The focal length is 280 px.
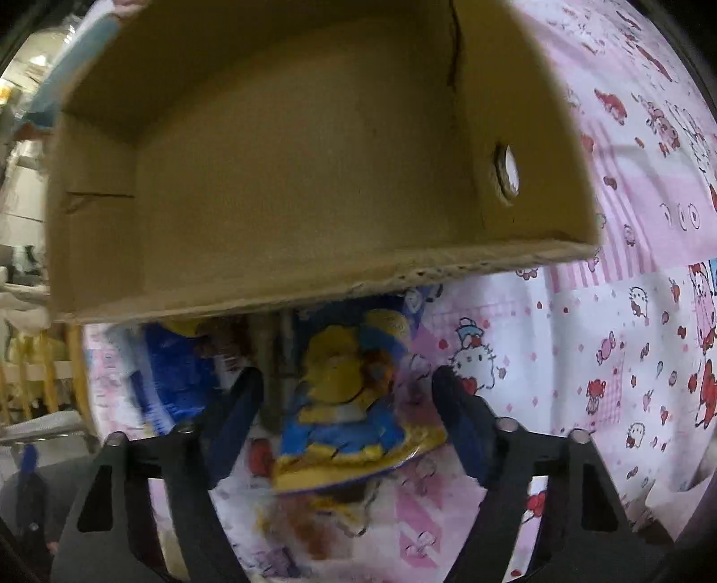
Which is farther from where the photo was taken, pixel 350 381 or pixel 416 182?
pixel 416 182

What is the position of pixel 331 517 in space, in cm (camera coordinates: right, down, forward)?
(-1.0, 13.9, 13.5)

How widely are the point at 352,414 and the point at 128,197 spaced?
0.853 ft

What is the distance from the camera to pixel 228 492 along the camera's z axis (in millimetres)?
156

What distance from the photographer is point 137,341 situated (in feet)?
0.435

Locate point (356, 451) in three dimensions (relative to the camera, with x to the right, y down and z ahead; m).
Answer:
(0.003, 0.058, 0.094)

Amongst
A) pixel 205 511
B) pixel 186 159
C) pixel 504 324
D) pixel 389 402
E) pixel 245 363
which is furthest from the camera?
pixel 186 159

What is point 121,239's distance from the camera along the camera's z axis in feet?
0.587

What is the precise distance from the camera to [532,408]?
11.0 centimetres

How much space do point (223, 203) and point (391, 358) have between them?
0.144 meters

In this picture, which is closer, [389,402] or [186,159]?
[389,402]

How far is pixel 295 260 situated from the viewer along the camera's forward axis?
15.1cm

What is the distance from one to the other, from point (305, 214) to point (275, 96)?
0.090m

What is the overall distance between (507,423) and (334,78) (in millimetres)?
195

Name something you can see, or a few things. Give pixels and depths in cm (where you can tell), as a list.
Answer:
- yellow-and-blue snack packet (354, 404): 9.8 cm
- empty cardboard box (287, 269)

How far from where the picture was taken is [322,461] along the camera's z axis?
0.316ft

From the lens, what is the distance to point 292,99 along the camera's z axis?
0.459 feet

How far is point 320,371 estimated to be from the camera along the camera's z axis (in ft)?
0.358
